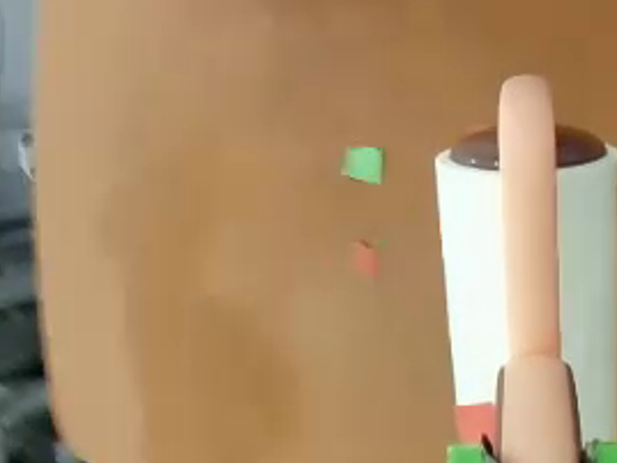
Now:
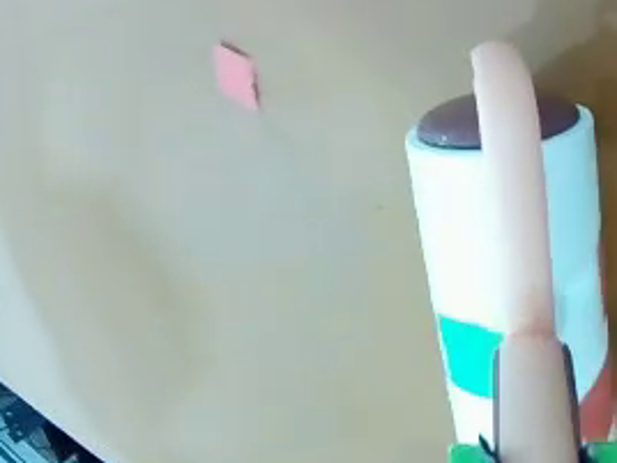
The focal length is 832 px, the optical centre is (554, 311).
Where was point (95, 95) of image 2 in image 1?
[253, 257]
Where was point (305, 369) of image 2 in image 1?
[361, 441]
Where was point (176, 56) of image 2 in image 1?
[320, 247]
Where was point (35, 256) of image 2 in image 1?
[158, 354]
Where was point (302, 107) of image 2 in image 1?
[394, 290]
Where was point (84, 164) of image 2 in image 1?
[228, 298]
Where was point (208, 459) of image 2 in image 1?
out of view
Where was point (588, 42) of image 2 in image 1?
hidden
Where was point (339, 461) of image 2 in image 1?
out of view
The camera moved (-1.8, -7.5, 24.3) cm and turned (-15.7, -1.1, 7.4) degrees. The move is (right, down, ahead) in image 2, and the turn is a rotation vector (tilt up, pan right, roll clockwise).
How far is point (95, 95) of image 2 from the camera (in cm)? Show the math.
In image 1: (253, 257)
Lens distortion: too large to triangulate
Estimated depth ≈ 34.1 cm
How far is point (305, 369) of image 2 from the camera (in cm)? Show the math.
In image 1: (361, 441)
Lens distortion: too large to triangulate
Estimated depth ≈ 33.8 cm
